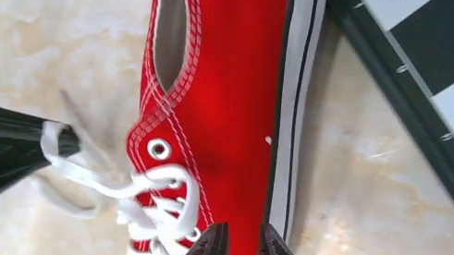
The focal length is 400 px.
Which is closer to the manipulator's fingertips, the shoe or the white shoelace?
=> The white shoelace
